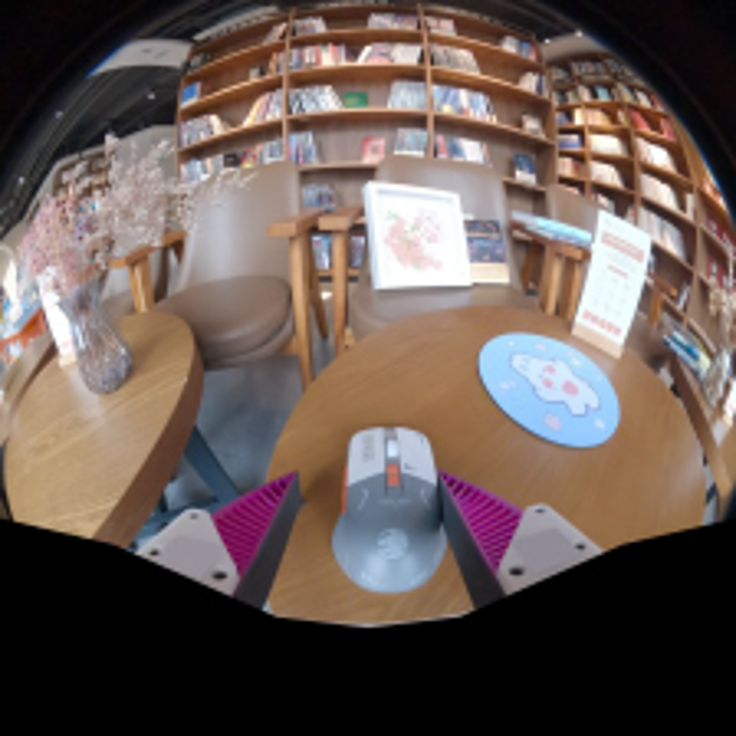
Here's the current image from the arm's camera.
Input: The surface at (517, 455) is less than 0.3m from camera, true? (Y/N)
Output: Y
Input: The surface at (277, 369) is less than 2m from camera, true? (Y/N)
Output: Y
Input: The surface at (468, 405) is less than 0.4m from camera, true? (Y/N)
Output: Y
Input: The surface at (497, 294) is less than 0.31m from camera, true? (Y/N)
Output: N
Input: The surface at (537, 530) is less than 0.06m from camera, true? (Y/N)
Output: N
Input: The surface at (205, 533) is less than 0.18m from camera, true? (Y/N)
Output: Y
